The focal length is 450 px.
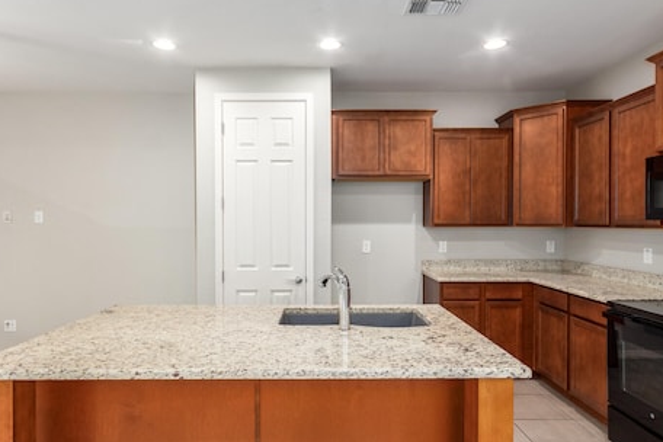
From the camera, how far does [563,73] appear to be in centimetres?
405

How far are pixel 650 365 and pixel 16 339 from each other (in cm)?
526

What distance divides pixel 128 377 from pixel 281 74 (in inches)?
114

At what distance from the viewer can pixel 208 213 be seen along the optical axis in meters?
3.68

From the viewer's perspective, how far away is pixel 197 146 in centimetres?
367

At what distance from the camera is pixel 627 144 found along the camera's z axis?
3236mm

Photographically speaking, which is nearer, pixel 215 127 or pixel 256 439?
pixel 256 439

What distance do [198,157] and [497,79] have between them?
8.97 feet

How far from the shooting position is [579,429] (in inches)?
119

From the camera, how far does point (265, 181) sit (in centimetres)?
373

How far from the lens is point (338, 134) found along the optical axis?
4054mm

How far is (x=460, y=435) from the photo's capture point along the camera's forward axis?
68.9 inches

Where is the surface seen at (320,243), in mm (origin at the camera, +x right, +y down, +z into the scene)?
(-95, 188, 3731)

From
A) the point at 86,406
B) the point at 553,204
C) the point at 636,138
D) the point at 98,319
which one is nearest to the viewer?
the point at 86,406

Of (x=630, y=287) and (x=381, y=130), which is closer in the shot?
(x=630, y=287)

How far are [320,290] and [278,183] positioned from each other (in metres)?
0.97

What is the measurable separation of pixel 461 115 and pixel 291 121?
181 centimetres

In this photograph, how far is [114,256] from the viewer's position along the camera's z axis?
4486 millimetres

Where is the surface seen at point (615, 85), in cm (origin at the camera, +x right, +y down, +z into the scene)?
(236, -113, 388)

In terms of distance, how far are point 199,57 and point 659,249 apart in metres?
3.68

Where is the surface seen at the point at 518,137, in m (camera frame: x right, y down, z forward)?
(1.66, -0.74, 4.12)

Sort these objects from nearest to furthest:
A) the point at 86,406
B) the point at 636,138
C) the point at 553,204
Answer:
the point at 86,406, the point at 636,138, the point at 553,204
